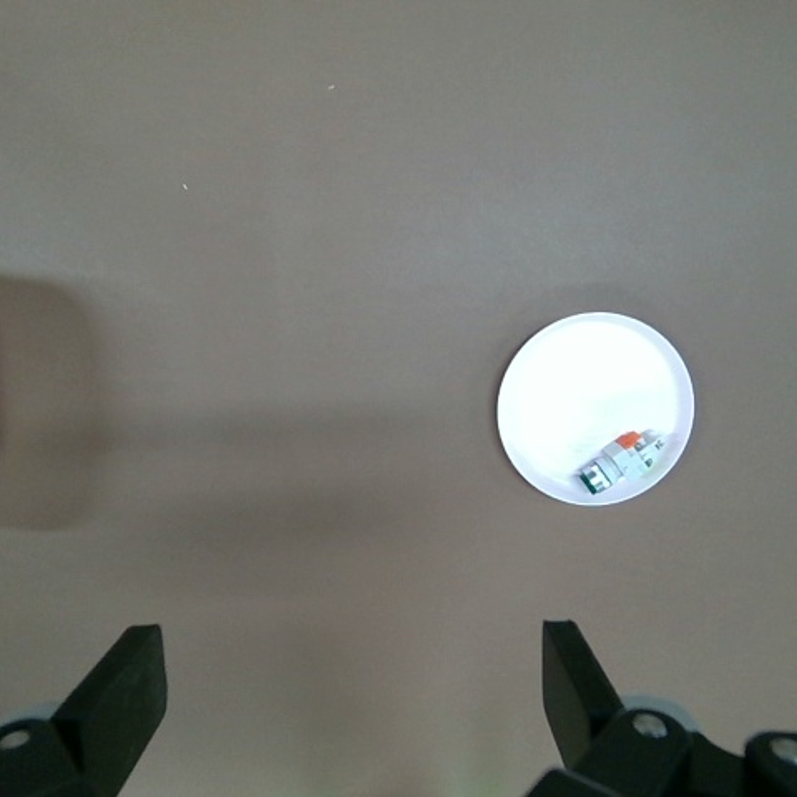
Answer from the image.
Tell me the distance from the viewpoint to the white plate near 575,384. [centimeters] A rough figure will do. The camera is 62 cm from the white plate near 575,384.
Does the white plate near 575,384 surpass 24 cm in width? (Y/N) N
